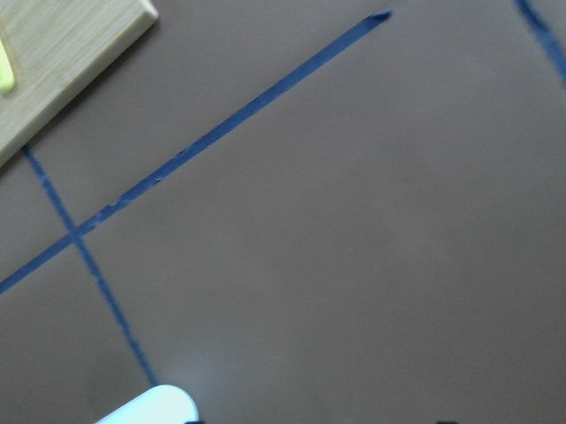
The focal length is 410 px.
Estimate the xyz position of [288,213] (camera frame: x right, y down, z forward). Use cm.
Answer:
(0.4, 0.2, 32.5)

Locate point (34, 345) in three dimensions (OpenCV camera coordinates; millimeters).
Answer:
(-240, 130, 392)

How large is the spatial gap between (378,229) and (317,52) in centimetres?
14.2

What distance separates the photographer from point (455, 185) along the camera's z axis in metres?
0.295

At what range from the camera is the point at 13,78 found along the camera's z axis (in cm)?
35.8

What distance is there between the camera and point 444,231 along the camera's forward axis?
0.299 m

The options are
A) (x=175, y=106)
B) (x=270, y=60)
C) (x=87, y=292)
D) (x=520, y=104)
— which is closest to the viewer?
(x=520, y=104)

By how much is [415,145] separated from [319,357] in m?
0.181

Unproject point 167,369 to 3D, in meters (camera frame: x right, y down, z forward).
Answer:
(-0.103, 0.140, 0.360)

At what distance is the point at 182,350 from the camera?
1.167 ft

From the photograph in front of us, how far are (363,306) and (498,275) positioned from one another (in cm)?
9.9

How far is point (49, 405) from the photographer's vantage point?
0.393 meters

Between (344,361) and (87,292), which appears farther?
(87,292)

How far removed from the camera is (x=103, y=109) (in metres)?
0.356

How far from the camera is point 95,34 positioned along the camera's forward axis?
0.336 m

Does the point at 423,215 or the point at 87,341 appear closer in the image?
the point at 423,215

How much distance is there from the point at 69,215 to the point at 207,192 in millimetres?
137

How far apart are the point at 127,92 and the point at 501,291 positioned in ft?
1.100

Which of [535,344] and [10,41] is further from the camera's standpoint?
[10,41]

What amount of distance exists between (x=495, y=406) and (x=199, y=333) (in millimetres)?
237

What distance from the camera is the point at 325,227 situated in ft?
1.047

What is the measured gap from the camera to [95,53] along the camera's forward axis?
33.7 centimetres

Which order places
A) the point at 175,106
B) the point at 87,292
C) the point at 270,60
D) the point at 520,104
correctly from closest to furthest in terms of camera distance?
the point at 520,104 → the point at 270,60 → the point at 175,106 → the point at 87,292
